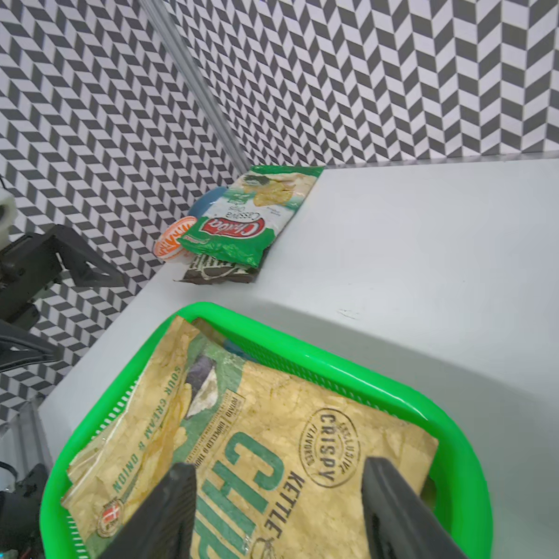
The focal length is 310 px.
Using the gripper's own axes, the move from the fingertips to the green basket at (457, 476) is 11 centimeters to the right, 8 centimeters down and 5 centimeters forward.
To reach the tan CHIPS bag at (277, 441), the hand has to go right.
